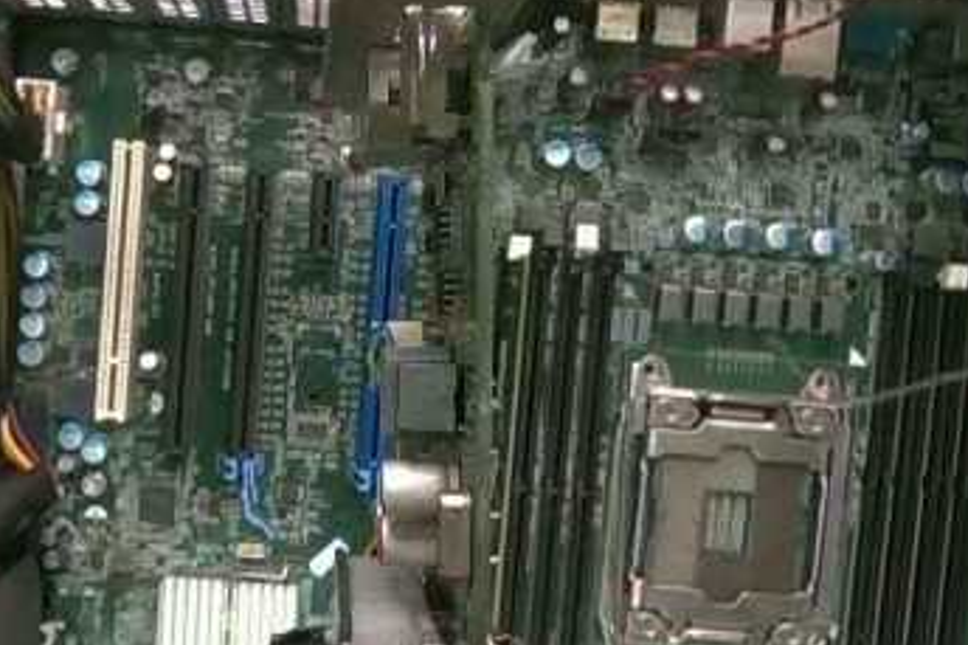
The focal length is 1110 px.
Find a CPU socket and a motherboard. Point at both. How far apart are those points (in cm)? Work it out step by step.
CPU socket: at (730, 480), depth ≈ 35.4 cm
Motherboard: at (761, 291), depth ≈ 35.3 cm
Difference in the image plane ≈ 6.1 cm
Depth difference = 35.4 - 35.3 = 0.1 cm
Straight-line distance = √(difference in the image plane² + depth difference²) = √(6.1² + 0.1²) = 6.1 cm
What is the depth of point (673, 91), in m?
0.340
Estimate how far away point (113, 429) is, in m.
0.350
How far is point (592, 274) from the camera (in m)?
0.348
